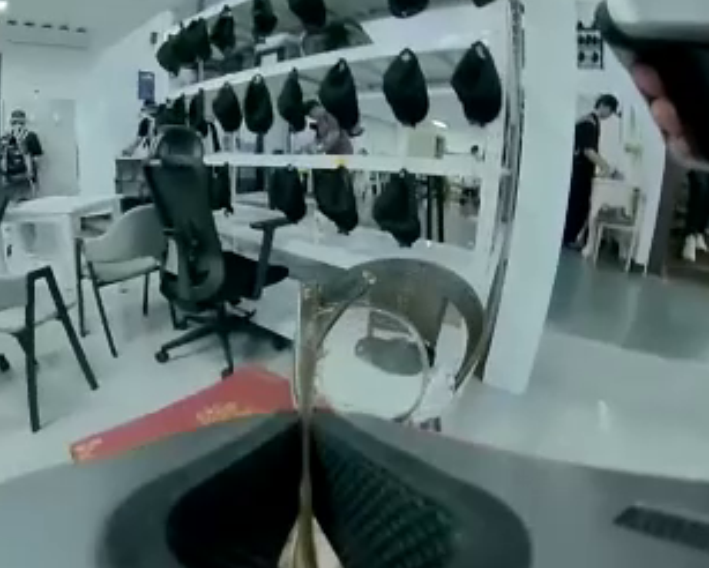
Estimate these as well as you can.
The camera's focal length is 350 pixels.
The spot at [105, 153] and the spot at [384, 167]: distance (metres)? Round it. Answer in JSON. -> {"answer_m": 4.27}
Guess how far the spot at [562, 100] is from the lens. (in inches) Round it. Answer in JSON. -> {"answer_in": 50}
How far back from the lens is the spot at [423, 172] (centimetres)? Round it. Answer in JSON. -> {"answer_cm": 119}
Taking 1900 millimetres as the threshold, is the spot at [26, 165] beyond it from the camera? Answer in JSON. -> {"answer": true}
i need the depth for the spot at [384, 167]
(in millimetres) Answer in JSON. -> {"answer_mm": 1252}
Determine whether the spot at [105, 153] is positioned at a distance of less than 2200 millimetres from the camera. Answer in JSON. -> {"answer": false}
